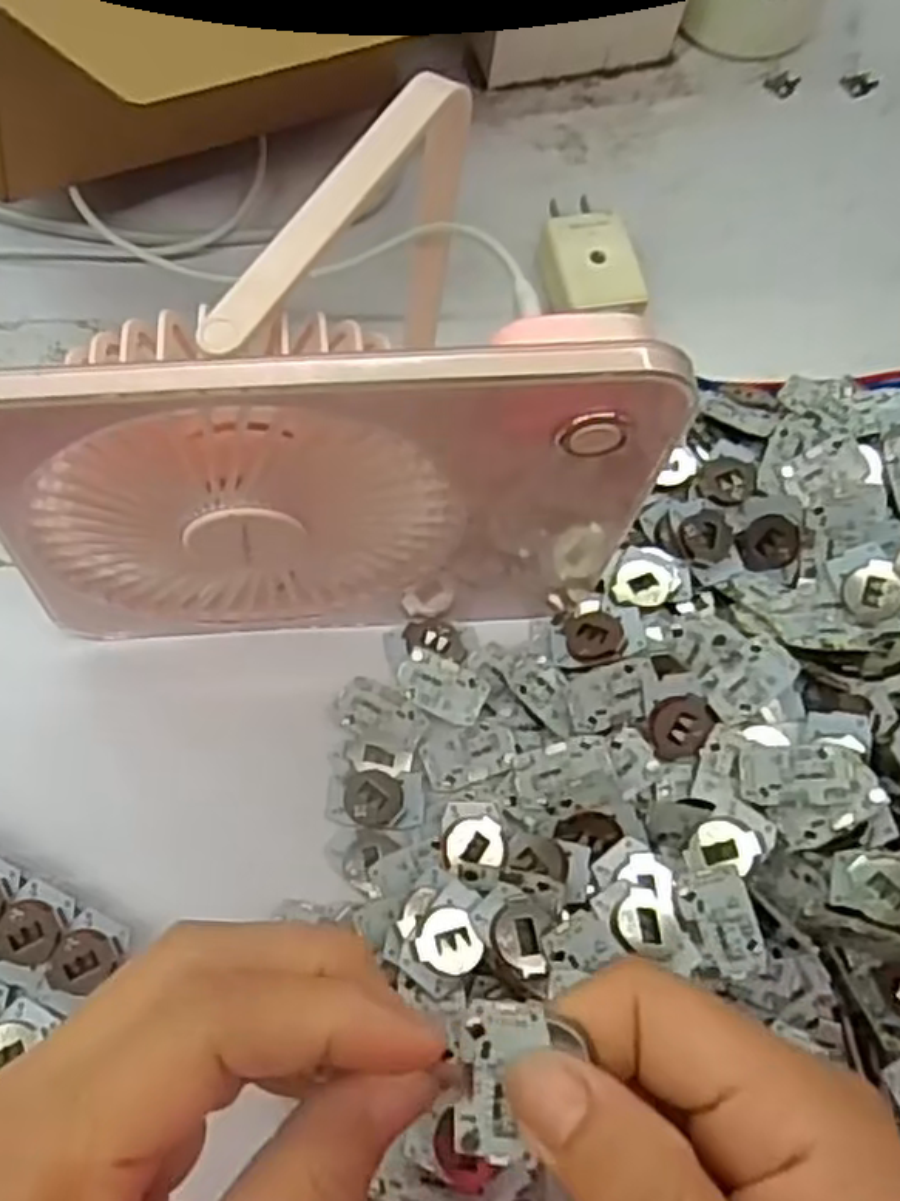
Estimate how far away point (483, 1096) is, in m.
0.19
